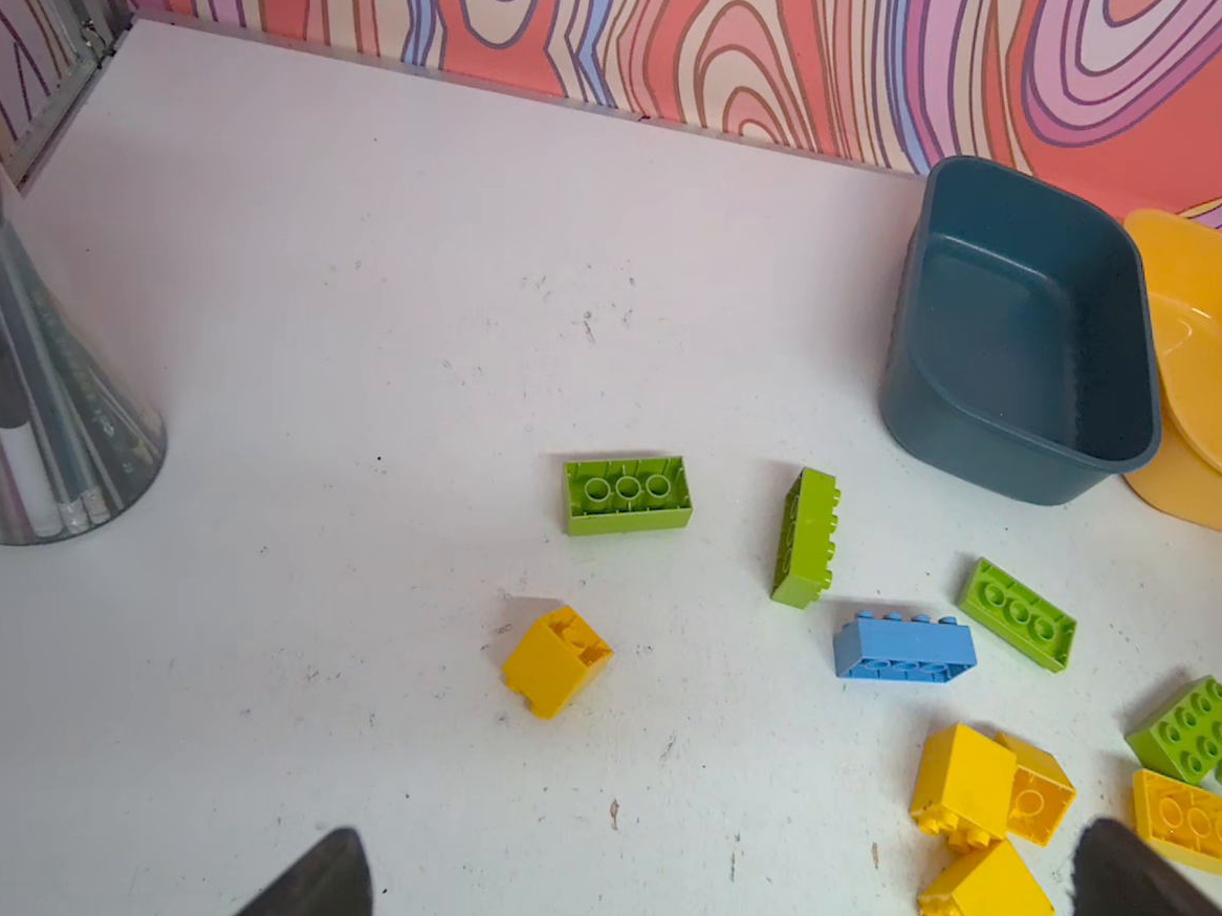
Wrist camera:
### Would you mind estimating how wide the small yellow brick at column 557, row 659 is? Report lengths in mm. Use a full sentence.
To grasp the small yellow brick at column 557, row 659, the gripper must open about 42 mm.

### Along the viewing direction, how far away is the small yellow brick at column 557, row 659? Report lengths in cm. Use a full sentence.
From where the picture was taken, the small yellow brick at column 557, row 659 is about 30.7 cm away.

